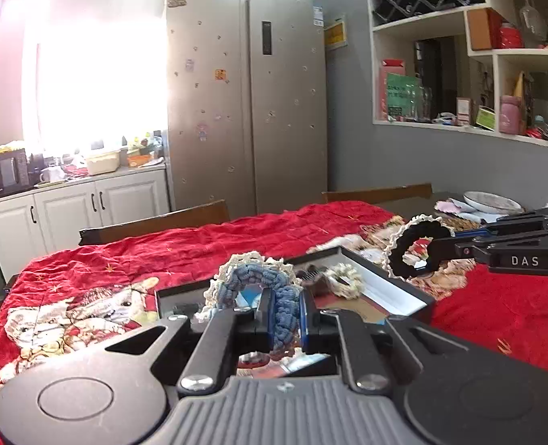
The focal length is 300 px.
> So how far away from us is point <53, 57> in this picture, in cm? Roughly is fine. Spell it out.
One hundred fifty-six centimetres
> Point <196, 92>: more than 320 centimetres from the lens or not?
No
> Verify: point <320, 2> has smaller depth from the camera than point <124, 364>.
No
